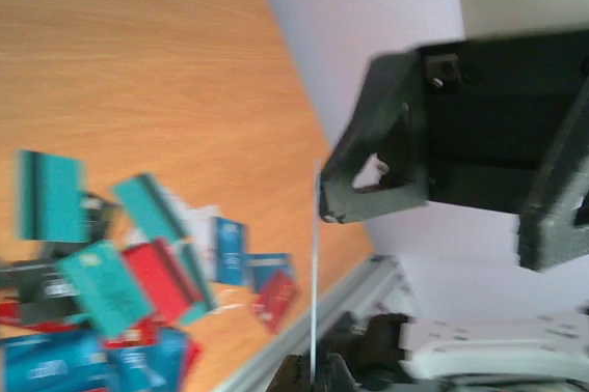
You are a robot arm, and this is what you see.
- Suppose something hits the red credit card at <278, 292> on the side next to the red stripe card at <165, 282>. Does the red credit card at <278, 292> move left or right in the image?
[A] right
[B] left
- A
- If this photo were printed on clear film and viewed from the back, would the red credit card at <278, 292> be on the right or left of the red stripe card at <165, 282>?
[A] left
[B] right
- A
